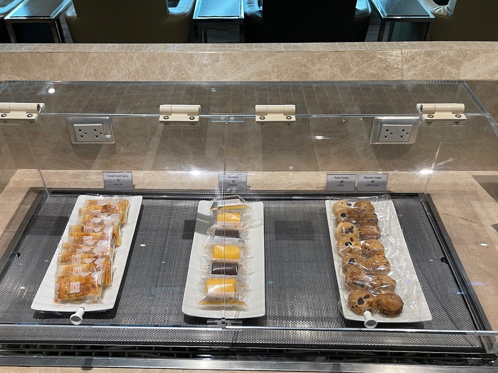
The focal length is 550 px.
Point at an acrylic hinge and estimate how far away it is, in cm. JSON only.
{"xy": [442, 112], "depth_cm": 117.5}
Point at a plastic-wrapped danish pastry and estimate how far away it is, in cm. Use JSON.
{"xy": [89, 263], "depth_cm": 121.4}
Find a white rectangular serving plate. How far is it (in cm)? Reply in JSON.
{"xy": [393, 254], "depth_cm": 124.8}
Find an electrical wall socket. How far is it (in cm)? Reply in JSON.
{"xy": [394, 130], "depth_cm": 122.3}
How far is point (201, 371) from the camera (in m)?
1.086
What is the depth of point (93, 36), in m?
1.785
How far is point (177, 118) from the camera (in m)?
1.189
